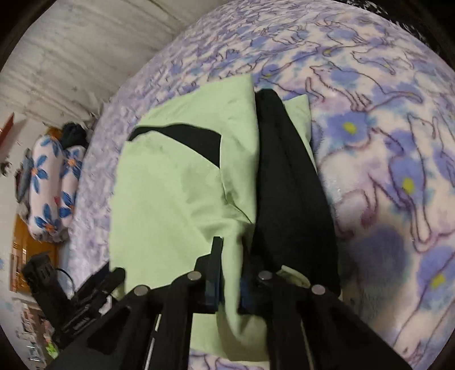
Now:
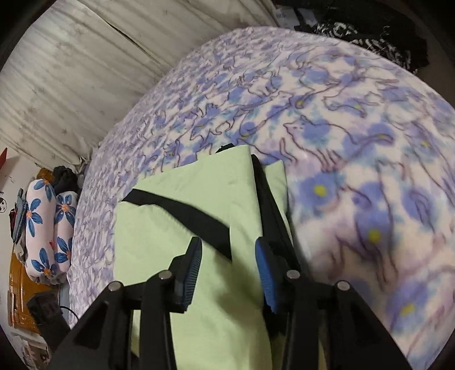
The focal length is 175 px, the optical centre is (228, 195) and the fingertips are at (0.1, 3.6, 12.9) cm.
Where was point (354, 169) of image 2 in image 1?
[385, 114]
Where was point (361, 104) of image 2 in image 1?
[390, 64]
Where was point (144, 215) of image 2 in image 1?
[145, 147]
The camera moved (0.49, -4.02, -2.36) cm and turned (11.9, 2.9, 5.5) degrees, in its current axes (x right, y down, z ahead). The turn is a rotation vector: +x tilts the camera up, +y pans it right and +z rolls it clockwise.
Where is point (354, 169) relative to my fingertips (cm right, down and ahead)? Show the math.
Same point in image 1: (385, 114)
Lens distortion: too large to triangulate
Estimated depth ≈ 14.7 cm
Right of the camera ≈ 13.4 cm
Down from the camera ≈ -2.8 cm
Offset = (right, down, depth) - fingertips = (13.4, -2.8, 14.7) - (0.1, 3.6, 12.9) = (13.3, -6.4, 1.8) cm
Would closing now pinch that exact spot? no
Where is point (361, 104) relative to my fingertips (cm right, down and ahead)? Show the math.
Same point in image 1: (390, 64)
Lens distortion: too large to triangulate
Estimated depth ≈ 16.7 cm
Right of the camera ≈ 19.0 cm
Down from the camera ≈ -13.1 cm
Offset = (right, down, depth) - fingertips = (19.0, -13.1, 16.7) - (0.1, 3.6, 12.9) = (18.9, -16.7, 3.8) cm
Would closing now pinch that exact spot? no
